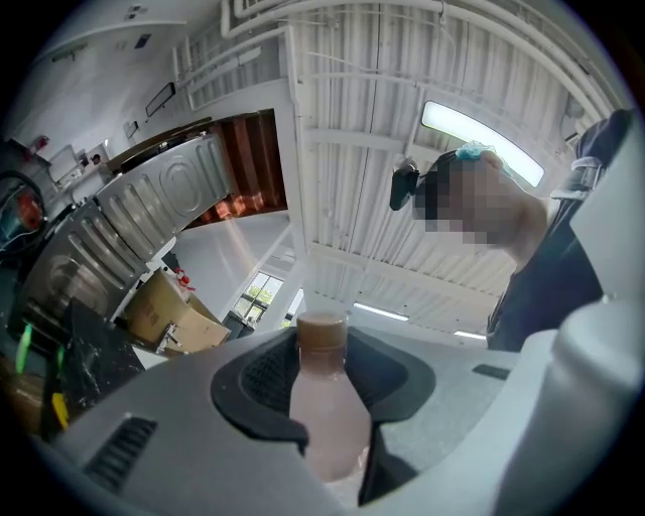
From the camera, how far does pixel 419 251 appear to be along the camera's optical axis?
1.931 meters

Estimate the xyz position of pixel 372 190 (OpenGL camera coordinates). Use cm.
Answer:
(56.0, 74.2, -160.0)

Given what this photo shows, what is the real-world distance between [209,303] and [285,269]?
2364 mm

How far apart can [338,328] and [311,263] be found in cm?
297.3

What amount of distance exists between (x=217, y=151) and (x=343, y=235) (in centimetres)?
183.9

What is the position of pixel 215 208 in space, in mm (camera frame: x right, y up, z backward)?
(-1457, 655, -1761)

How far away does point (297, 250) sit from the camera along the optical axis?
252.4 centimetres

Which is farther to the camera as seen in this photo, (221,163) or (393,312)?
(393,312)

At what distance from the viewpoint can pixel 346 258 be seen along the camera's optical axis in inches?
96.82

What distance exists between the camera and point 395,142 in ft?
3.327

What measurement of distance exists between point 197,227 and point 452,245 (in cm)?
371.5

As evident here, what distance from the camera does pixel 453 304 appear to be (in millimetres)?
2430

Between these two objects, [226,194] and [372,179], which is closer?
[226,194]

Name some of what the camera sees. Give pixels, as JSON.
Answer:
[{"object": "bottle", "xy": [326, 403]}]

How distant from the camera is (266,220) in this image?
2.110m

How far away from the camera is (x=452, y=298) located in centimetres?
232.0

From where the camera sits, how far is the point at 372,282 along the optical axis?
112.25 inches

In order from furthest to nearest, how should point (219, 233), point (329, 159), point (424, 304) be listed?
point (424, 304) > point (219, 233) > point (329, 159)
